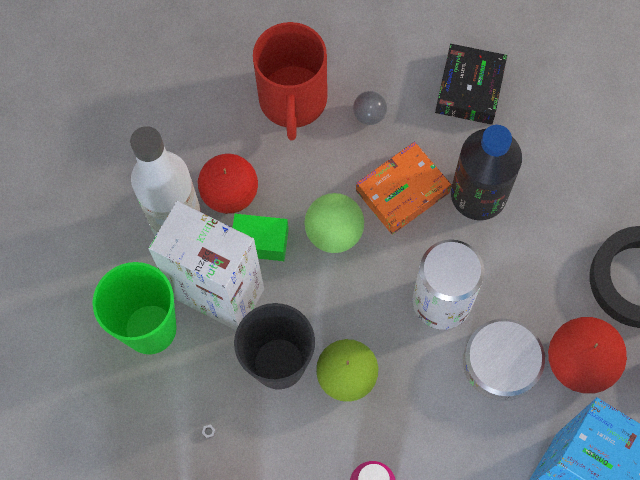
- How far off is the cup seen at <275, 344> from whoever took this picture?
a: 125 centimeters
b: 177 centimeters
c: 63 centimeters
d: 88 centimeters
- a: 125 centimeters
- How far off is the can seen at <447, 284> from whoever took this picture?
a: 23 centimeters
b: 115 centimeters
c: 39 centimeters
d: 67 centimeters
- b: 115 centimeters
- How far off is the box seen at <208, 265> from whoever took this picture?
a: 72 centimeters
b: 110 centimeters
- b: 110 centimeters
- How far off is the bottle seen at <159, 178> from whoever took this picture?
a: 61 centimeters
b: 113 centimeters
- b: 113 centimeters
